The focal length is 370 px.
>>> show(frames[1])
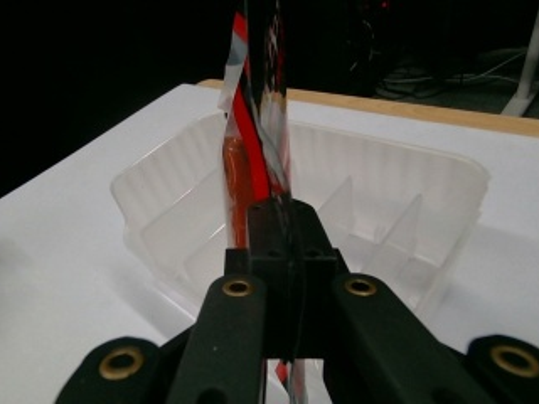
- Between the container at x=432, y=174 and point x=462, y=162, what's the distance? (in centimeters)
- 2.1 centimetres
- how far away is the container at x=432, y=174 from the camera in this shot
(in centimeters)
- 23.6 centimetres
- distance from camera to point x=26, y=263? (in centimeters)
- 36.5 centimetres
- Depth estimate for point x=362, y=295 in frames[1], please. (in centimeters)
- 7.0 centimetres
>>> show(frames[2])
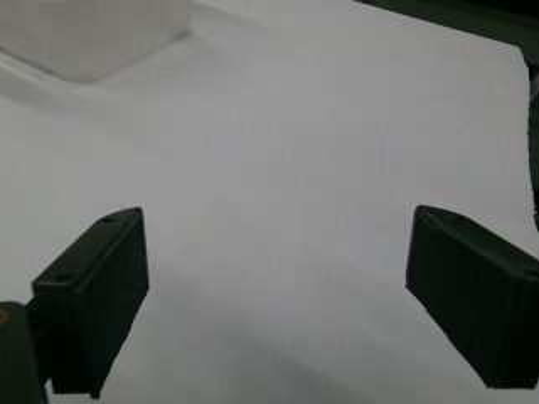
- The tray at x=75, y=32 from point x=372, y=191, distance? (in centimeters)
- 19.0 centimetres
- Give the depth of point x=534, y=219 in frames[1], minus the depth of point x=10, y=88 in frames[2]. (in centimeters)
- 7.6 centimetres
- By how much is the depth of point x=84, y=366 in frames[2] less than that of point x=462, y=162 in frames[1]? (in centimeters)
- 15.3 centimetres
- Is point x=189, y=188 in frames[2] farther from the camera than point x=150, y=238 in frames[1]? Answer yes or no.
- No
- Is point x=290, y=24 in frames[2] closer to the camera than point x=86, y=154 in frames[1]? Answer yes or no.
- Yes
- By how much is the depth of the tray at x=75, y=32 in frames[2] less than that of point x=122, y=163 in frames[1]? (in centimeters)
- 27.5 centimetres
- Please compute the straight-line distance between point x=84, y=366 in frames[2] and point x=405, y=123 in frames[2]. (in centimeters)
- 23.9 centimetres
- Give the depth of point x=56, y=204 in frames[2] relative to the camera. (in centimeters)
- 16.0 centimetres
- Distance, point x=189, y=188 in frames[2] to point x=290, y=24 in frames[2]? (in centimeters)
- 23.6 centimetres
